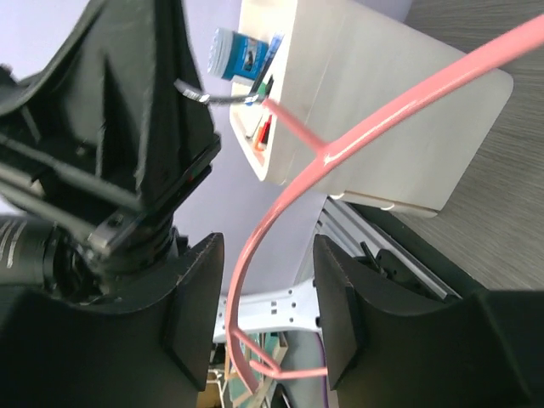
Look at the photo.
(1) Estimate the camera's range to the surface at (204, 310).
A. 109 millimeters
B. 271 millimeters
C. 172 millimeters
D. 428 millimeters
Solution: A
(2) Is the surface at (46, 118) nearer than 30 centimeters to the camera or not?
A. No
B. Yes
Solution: B
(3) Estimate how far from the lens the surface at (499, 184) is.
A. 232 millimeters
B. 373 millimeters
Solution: B
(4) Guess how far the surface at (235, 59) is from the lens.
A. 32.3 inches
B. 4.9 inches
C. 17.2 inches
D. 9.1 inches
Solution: C
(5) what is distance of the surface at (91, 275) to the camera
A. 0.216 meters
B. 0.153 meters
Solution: A
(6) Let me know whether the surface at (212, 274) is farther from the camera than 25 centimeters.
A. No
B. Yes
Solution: A
